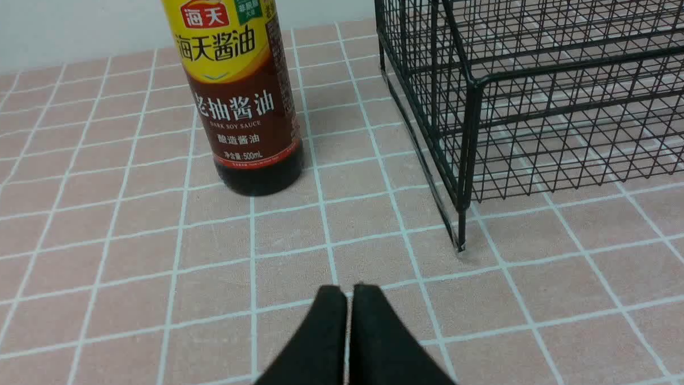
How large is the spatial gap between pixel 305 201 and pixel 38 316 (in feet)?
0.606

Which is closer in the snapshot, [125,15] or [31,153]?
[31,153]

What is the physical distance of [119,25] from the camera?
55.8 cm

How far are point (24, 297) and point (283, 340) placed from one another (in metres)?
0.175

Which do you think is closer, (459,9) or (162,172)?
(162,172)

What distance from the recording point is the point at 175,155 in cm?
43.1

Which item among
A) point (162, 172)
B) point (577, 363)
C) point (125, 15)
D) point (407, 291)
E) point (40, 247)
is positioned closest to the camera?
point (577, 363)

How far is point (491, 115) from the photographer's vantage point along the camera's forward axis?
42.1 centimetres

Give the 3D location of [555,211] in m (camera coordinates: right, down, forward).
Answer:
(0.144, 0.013, 0.347)

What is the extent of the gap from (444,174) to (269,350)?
6.11 inches

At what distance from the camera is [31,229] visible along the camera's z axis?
1.229 ft

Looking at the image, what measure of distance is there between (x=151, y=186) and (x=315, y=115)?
0.153 meters

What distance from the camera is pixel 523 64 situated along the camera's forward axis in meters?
0.484

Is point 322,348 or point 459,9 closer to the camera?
point 322,348

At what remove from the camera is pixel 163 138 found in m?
0.451

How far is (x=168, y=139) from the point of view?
1.472ft

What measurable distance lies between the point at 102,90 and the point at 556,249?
17.74 inches

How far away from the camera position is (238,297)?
315 millimetres

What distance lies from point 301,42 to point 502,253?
0.350 m

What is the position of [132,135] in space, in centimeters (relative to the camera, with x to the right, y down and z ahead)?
(-18.7, -5.1, 45.8)

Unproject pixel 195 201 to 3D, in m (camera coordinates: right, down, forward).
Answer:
(-0.111, 0.007, 0.385)

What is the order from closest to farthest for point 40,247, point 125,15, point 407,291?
point 407,291 < point 40,247 < point 125,15

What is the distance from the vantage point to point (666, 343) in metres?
0.271
